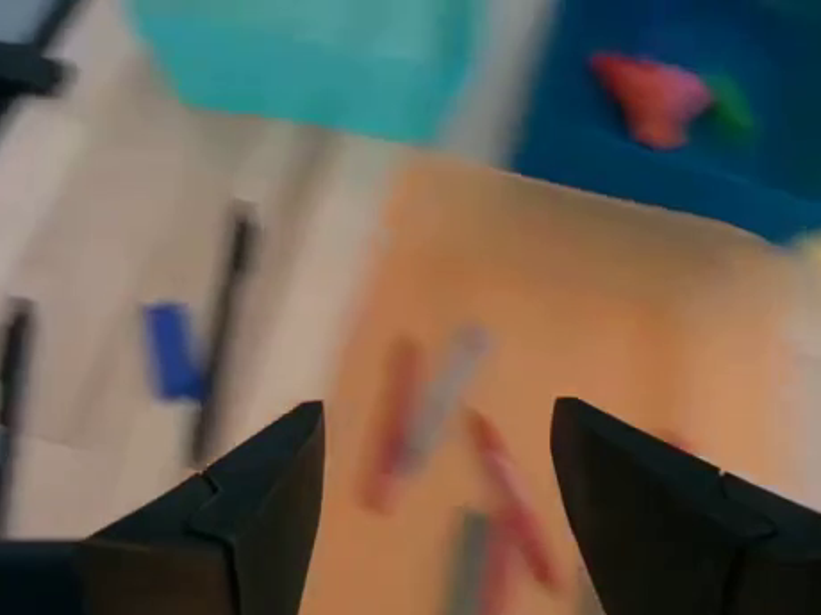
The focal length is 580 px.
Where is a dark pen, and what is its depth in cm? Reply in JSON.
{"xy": [15, 346], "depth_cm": 28.4}
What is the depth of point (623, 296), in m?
0.33
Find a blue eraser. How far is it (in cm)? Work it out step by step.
Location: (177, 382)
Edge pixels: (166, 303), (178, 397)
Size in pixels = sqrt((178 - 166)^2 + (397 - 303)^2) = 95 px
Physical size ≈ 5.0 cm
Depth = focal length * physical size / size in pixels = 580 * 5.0 / 95 = 30.5 cm
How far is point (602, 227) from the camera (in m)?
0.34
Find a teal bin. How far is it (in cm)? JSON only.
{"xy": [348, 65], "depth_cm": 30.1}
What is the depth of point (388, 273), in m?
0.32
